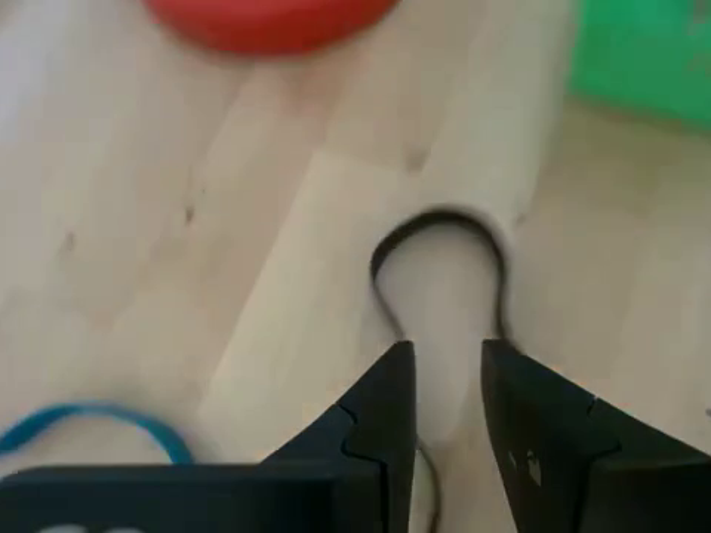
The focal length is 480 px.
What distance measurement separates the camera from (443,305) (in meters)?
0.18

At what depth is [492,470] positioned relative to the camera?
6.36 inches

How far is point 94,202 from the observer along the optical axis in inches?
8.41

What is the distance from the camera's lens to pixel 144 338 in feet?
0.63

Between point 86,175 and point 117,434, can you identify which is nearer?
point 117,434

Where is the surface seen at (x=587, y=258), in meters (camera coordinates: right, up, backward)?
(0.091, 0.003, -0.180)

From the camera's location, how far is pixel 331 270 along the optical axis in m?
0.19

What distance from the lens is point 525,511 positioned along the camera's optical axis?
0.08m

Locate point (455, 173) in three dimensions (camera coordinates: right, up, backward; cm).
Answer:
(4.2, 3.9, -19.8)

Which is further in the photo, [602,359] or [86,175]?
[86,175]

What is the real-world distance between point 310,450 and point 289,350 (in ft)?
0.41

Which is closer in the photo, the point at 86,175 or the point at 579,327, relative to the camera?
the point at 579,327

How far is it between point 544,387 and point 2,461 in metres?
0.20

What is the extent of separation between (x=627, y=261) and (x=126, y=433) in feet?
0.65

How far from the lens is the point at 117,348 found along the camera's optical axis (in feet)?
0.63

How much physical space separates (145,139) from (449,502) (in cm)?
19.4

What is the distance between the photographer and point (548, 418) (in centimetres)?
6.6
